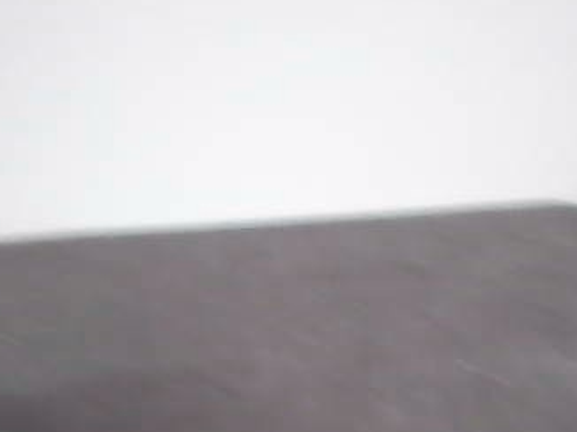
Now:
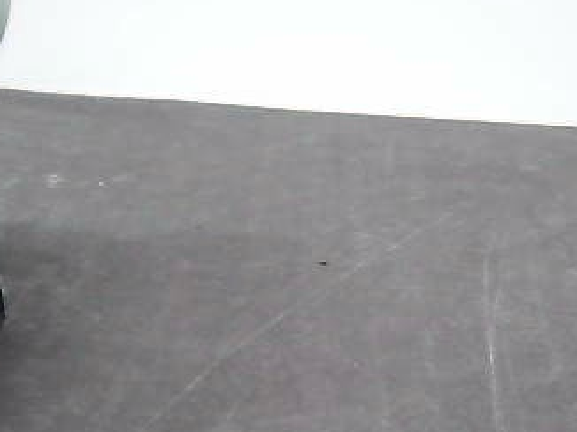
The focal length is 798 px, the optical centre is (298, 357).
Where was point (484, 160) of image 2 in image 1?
[371, 256]
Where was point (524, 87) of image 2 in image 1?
[400, 180]
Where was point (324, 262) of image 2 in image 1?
[229, 389]
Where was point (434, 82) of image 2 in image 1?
[316, 186]
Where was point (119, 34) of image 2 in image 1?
[7, 181]
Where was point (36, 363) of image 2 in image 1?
out of view
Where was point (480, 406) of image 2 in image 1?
out of view
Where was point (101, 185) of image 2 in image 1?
[3, 339]
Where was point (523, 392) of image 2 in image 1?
out of view
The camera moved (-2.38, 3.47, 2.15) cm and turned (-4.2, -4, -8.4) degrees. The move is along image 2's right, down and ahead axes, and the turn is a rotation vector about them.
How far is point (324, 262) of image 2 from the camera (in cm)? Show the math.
Same point in image 1: (229, 389)
Lens distortion: small
Without the rotation = (229, 389) rotated by (4.2, 4, 8.4) degrees = (285, 324)
Shift in y = 324 − 262 = 62 px
Pixels from centre = 324 − 357 = -33 px
Depth = (focal length × move down − pixels from centre × move ahead) / shift = (798 × 3.47 − (-33) × 2.15) / 62 = (2769.06 − (-70.95)) / 62 = 2840.01 / 62 = 45.8 cm
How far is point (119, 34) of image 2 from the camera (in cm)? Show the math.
Same point in image 1: (7, 181)
Lens distortion: small
Without the rotation = (7, 181) rotated by (4.2, 4, 8.4) degrees = (96, 86)
Shift in y = 86 − 34 = 52 px
Pixels from centre = 86 − 357 = -271 px
Depth = (focal length × move down − pixels from centre × move ahead) / shift = (798 × 3.47 − (-271) × 2.15) / 52 = (2769.06 − (-582.65)) / 52 = 3351.71 / 52 = 64.5 cm
